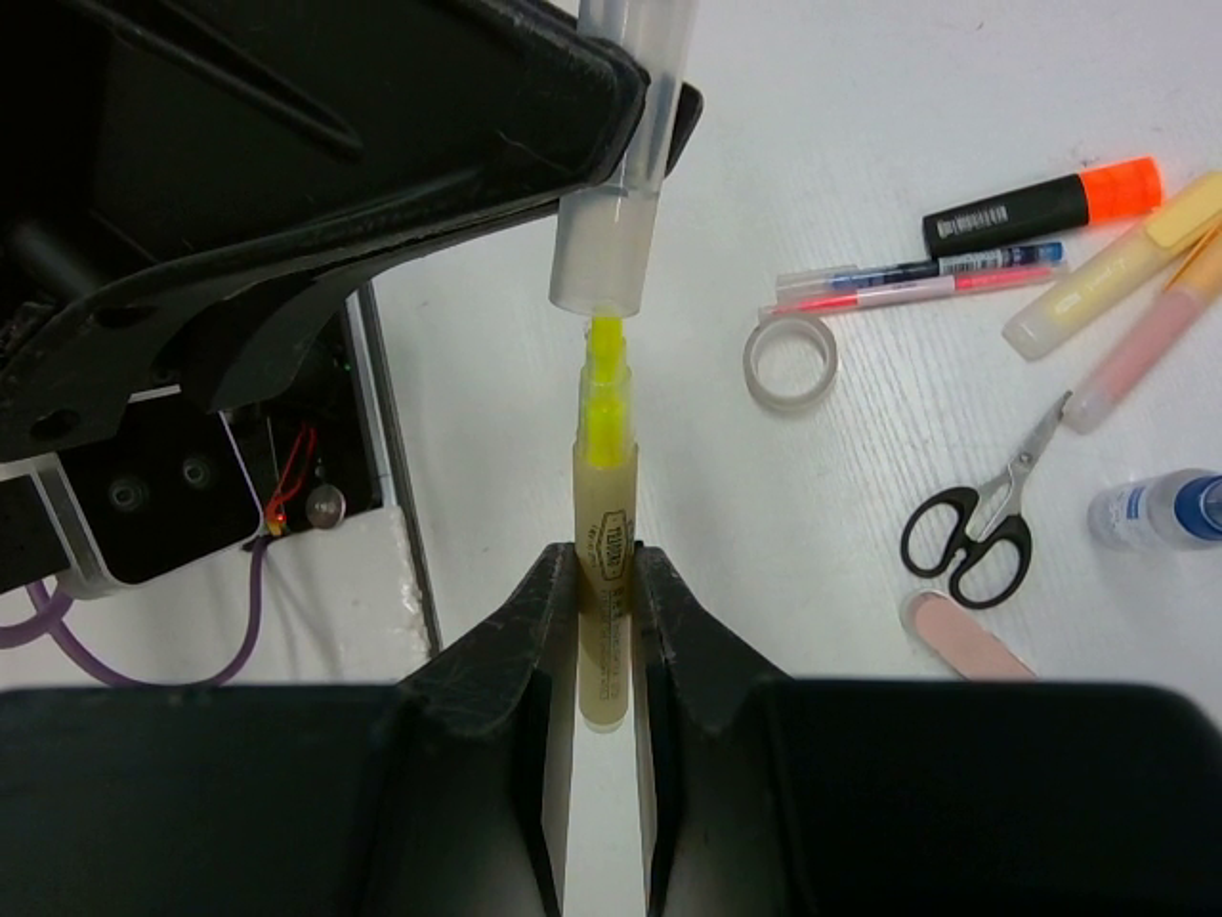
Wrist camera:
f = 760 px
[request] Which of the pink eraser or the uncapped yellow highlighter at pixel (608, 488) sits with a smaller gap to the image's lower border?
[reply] the pink eraser
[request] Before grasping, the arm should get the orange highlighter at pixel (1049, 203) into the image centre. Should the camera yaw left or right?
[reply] right
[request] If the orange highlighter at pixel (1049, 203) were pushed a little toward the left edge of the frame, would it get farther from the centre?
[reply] no
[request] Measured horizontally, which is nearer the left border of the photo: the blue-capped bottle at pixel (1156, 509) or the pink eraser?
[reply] the pink eraser
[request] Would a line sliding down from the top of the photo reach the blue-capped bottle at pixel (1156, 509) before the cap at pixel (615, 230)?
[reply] no
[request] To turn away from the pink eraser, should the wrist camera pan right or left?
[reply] left
